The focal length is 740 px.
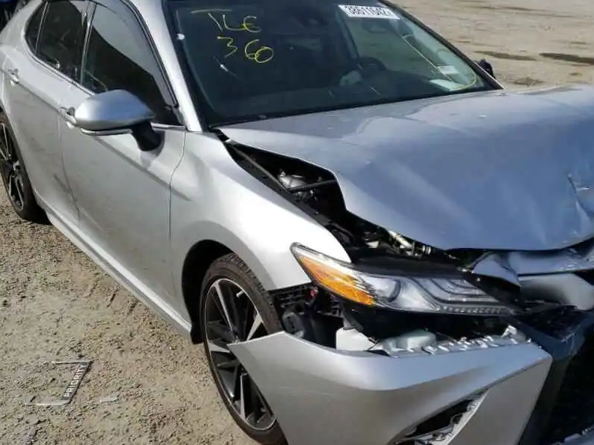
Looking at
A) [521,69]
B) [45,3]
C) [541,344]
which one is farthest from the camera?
[521,69]

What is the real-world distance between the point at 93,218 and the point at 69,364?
75 cm

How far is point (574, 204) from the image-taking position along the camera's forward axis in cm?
242

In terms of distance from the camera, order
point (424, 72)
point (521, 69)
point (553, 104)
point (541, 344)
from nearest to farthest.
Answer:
point (541, 344)
point (553, 104)
point (424, 72)
point (521, 69)

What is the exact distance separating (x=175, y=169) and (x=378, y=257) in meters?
1.02

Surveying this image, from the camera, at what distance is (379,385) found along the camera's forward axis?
82.7 inches

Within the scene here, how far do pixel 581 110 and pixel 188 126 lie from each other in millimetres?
1582

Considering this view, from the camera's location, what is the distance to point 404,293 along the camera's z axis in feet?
7.23

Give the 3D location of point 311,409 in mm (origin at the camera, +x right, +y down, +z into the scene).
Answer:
(44, 589, 2294)

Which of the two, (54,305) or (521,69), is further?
(521,69)

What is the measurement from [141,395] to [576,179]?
6.70 feet

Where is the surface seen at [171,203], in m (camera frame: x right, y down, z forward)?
(-0.49, -0.07, 2.96)

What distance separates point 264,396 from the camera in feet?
8.14

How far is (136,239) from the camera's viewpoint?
335 cm

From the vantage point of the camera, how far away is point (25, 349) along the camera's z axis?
368 centimetres

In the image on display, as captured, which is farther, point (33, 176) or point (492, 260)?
point (33, 176)

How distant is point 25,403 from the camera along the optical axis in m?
3.24

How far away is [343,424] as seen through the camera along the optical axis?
2215 millimetres

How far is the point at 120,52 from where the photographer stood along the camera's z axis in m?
3.54

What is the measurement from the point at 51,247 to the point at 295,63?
2.28 m

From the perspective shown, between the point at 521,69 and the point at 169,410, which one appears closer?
the point at 169,410

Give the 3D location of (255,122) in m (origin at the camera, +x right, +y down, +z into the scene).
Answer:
(-0.16, -0.40, 3.03)

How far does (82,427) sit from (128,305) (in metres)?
1.09
